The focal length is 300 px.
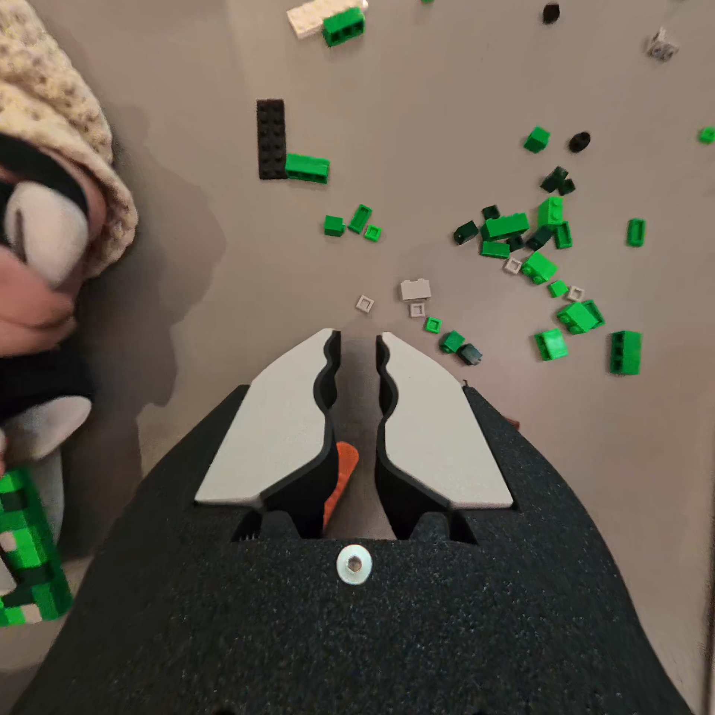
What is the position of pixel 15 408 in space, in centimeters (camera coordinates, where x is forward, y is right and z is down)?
(12.6, -14.4, 2.1)

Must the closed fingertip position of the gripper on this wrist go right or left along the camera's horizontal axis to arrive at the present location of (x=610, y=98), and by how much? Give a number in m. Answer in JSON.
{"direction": "right", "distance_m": 0.159}

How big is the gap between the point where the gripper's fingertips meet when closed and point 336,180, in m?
0.10

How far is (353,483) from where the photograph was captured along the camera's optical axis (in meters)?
0.17

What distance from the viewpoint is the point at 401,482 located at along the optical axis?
0.07m

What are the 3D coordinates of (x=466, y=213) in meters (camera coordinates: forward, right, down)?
(0.180, 0.065, -0.086)

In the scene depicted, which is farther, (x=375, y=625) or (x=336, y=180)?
(x=336, y=180)

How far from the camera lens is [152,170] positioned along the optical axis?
0.18m

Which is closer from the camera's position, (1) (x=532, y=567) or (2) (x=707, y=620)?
(1) (x=532, y=567)

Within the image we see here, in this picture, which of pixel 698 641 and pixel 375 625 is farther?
pixel 698 641

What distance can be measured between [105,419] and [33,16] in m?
0.22

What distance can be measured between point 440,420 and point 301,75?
0.736 ft

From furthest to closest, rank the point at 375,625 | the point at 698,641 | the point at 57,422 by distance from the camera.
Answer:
1. the point at 698,641
2. the point at 57,422
3. the point at 375,625

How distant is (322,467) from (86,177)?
0.543ft

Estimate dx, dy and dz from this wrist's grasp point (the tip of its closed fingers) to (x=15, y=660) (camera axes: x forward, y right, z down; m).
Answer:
(0.011, -0.176, 0.165)

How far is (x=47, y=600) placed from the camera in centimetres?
12.2

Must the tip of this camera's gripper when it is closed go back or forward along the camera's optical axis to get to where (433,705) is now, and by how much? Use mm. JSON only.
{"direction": "back", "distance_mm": 106}

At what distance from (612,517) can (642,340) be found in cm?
10.2

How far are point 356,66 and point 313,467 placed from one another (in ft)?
0.78

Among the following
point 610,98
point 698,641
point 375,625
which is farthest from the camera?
point 610,98

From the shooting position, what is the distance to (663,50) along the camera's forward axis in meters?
0.19

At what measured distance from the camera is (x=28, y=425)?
5.08 inches

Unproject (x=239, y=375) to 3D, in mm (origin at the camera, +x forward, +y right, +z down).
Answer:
(169, -67, 10)

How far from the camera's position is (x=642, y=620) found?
0.16 m

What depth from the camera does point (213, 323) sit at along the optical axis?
171 mm

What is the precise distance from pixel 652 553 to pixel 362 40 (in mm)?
346

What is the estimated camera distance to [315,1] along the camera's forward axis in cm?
18.5
